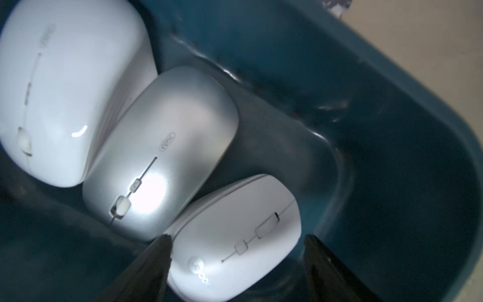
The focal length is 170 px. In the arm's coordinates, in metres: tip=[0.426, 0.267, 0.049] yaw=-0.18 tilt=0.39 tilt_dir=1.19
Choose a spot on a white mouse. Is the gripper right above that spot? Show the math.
White mouse: pixel (235, 233)
Going straight down, the gripper lands at: (239, 244)
Error right in the picture ≈ -0.002 m
Error up in the picture ≈ 0.006 m
Picture right, in the arm's axes = (cos(yaw), sin(yaw)) = (cos(-0.18), sin(-0.18)) = (0.984, -0.179)
Picture up, in the arm's axes = (-sin(yaw), cos(yaw)) = (0.179, 0.984)
Move = error right × picture right + error up × picture up = -0.002 × (0.984, -0.179) + 0.006 × (0.179, 0.984) = (-0.001, 0.006) m
Goal = tip + move = (0.426, 0.267) + (-0.001, 0.006) = (0.425, 0.273) m
Length of the move = √((-0.001)² + 0.006²) = 0.006 m
Lined up (within 0.02 m)? 0.006 < 0.02, so yes
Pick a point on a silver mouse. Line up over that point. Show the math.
Silver mouse: pixel (161, 152)
Going straight down, the gripper lands at: (239, 244)
Error right in the picture ≈ -0.042 m
Error up in the picture ≈ 0.049 m
Picture right, in the arm's axes = (cos(yaw), sin(yaw)) = (cos(-0.18), sin(-0.18)) = (0.984, -0.179)
Picture up, in the arm's axes = (-sin(yaw), cos(yaw)) = (0.179, 0.984)
Move = error right × picture right + error up × picture up = -0.042 × (0.984, -0.179) + 0.049 × (0.179, 0.984) = (-0.033, 0.056) m
Goal = tip + move = (0.426, 0.267) + (-0.033, 0.056) = (0.393, 0.323) m
Length of the move = √((-0.033)² + 0.056²) = 0.065 m
Already lined up (within 0.02 m)? 0.065 ≥ 0.02, so no
